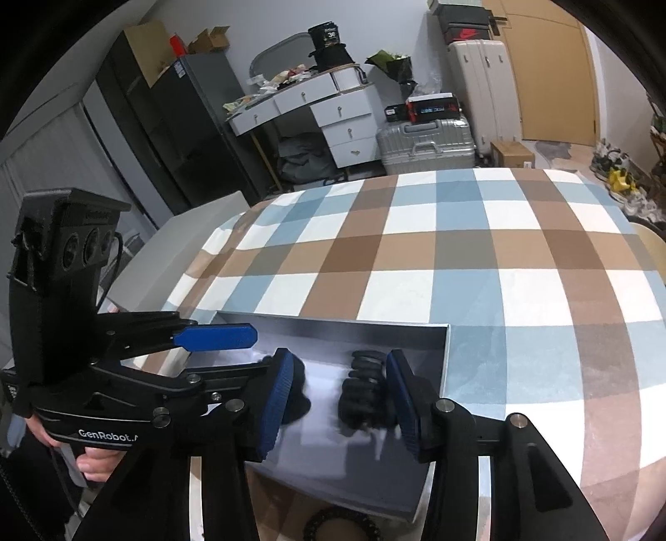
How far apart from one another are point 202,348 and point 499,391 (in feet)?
0.673

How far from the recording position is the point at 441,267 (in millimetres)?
234

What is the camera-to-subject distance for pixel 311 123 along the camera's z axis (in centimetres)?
169.8

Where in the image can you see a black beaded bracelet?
[341, 527]

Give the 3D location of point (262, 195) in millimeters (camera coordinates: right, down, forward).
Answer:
(-615, -744, 1884)

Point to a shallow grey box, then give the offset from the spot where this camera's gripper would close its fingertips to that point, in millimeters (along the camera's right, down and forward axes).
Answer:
(333, 323), offset (-5, -16, 23)

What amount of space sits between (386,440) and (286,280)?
0.708 feet

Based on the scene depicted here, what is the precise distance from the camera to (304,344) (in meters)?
0.189

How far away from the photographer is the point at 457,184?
328 millimetres

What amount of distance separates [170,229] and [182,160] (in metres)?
1.726

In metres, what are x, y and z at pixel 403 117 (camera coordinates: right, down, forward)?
(0.324, -0.877, 1.073)

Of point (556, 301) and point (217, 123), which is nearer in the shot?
point (556, 301)

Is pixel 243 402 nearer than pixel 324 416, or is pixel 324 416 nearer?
pixel 243 402

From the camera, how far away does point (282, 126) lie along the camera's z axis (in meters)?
1.778

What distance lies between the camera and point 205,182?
1.876 m

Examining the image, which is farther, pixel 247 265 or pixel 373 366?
pixel 247 265

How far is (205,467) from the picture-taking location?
49 millimetres

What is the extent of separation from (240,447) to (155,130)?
2.630 m

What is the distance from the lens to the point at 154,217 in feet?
8.127
